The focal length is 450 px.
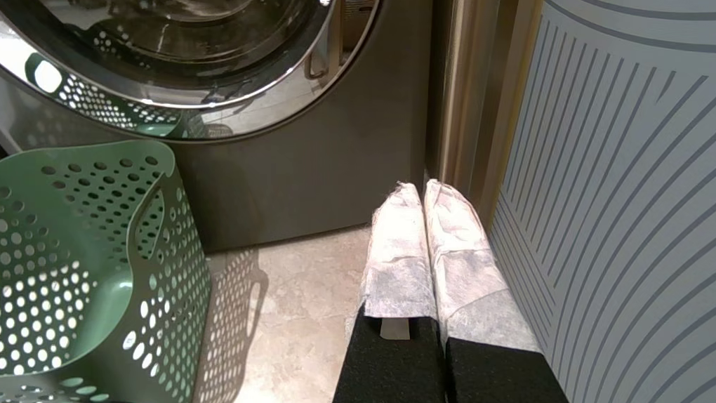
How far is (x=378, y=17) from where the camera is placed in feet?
2.105

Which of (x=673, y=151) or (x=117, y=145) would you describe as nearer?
(x=673, y=151)

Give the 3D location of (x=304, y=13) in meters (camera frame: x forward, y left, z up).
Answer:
(0.624, 0.072, 0.254)

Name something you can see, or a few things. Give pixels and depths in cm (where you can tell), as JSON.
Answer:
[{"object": "striped glass panel", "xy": [672, 207]}, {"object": "green perforated laundry basket", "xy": [74, 255], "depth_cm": 82.2}]

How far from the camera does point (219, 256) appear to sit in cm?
93.6

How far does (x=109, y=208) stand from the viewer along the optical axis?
2.601ft

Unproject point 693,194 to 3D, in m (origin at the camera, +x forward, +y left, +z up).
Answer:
(0.196, -0.153, 0.003)

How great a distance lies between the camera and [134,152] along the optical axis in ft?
2.359

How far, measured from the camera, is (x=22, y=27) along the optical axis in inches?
22.53

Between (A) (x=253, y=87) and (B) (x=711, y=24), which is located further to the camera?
(A) (x=253, y=87)

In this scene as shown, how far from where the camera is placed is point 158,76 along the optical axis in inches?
25.76

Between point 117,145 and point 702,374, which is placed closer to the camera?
point 702,374

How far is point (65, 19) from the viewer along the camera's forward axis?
586 millimetres

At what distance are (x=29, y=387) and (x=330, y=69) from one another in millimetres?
532

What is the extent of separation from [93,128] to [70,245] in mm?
248

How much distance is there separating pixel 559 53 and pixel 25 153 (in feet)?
2.470

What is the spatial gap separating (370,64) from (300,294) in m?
0.439

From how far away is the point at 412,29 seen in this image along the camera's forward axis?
26.50 inches
